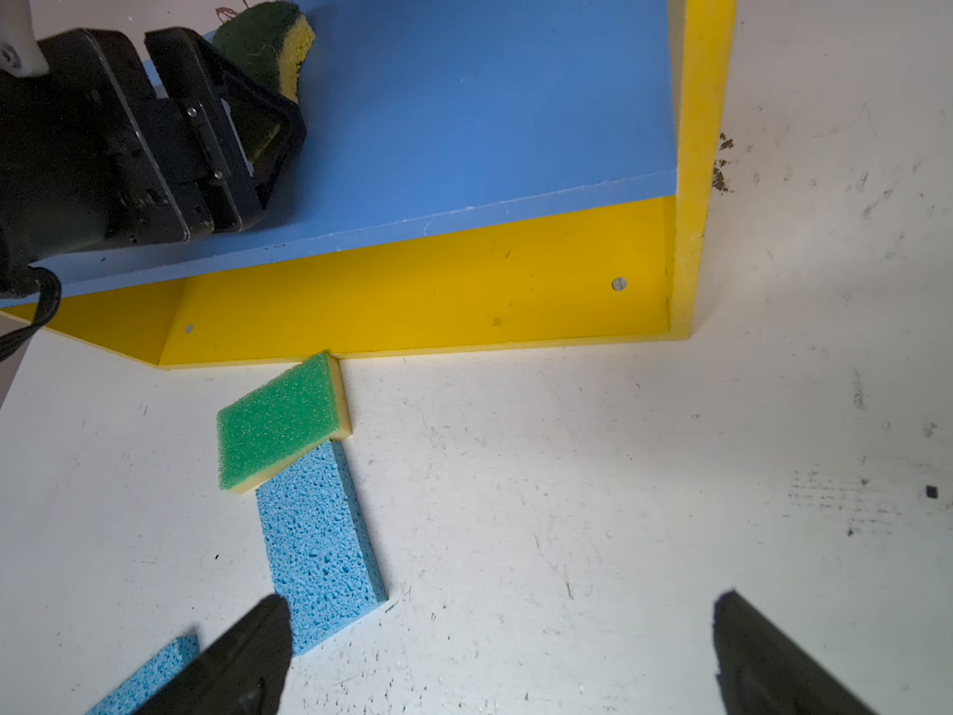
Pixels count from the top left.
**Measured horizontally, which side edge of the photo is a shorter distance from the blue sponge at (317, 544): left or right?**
left

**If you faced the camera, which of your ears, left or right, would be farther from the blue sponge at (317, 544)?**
left

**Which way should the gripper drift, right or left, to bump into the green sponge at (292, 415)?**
left

